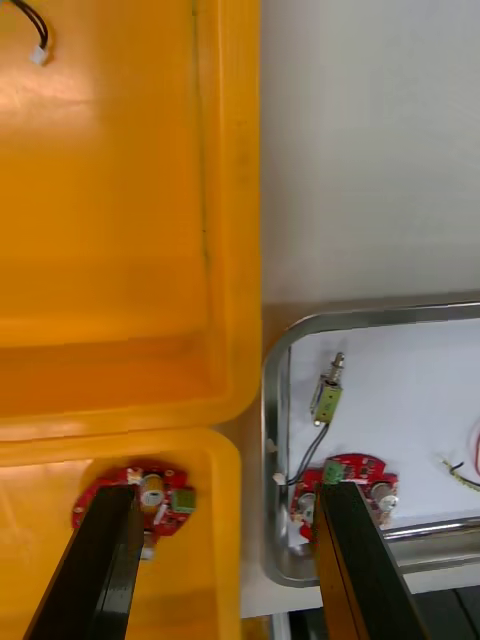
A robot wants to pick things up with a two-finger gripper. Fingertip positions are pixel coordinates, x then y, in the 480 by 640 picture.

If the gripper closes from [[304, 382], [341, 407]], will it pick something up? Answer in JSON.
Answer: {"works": true}

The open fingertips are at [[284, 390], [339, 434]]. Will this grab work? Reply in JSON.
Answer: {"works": false, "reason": "blocked"}

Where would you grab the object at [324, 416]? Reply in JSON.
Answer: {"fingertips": [[300, 383], [346, 397]]}

